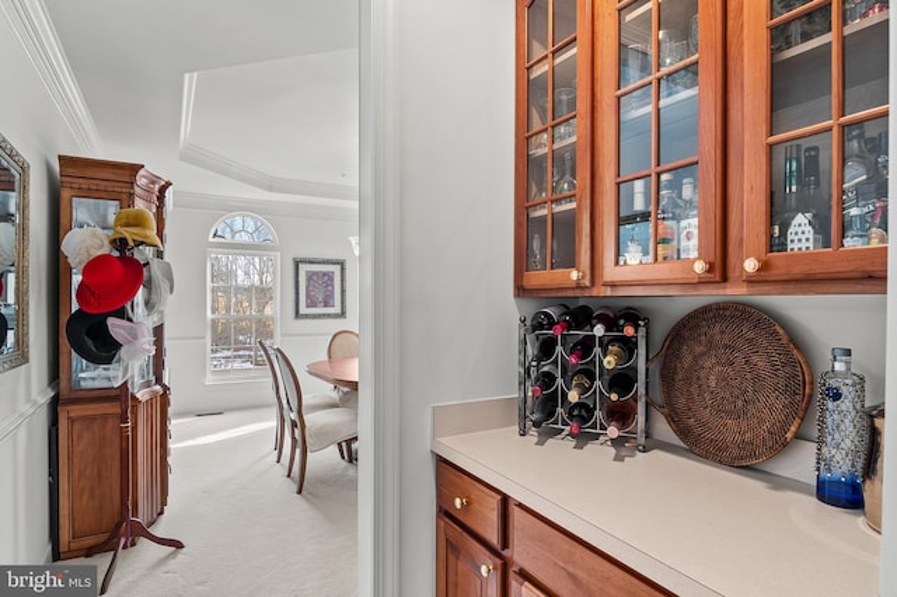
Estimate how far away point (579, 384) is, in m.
1.562
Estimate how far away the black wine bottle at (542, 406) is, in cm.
163.1
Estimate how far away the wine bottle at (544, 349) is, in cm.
164.7
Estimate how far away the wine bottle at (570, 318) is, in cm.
159.9
